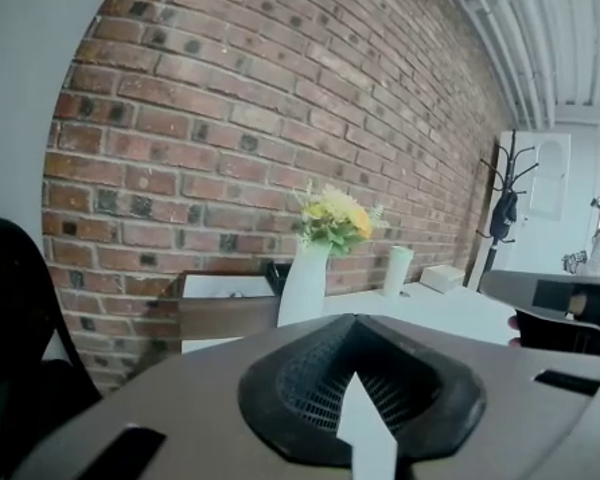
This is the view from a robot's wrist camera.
flowers visible? Return a boolean.
Answer:
True
which is deeper the spot at (332, 397) or the spot at (264, 323)
Answer:
The spot at (264, 323)
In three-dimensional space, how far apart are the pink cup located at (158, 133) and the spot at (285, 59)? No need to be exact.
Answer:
No pink cup in this image
